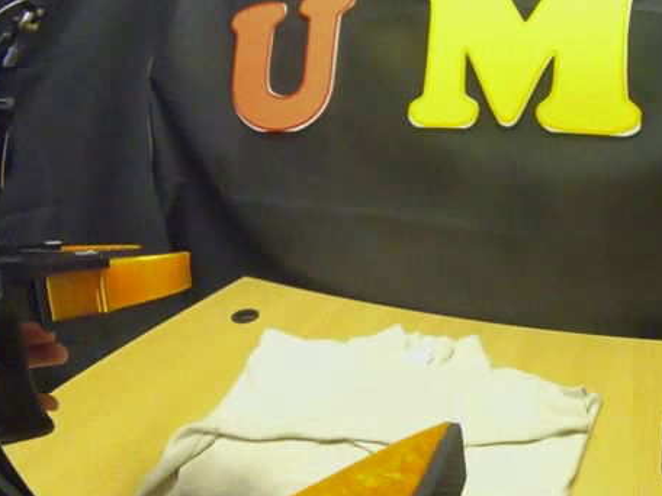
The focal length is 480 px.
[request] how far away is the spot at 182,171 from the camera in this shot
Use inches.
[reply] 42.8 in
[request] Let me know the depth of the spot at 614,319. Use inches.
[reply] 24.7 in
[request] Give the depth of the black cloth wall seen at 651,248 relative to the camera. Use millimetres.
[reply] 555 mm
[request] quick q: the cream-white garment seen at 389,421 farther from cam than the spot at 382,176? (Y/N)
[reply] N
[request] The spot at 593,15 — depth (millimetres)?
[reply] 497 mm
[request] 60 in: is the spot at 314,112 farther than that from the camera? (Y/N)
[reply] N
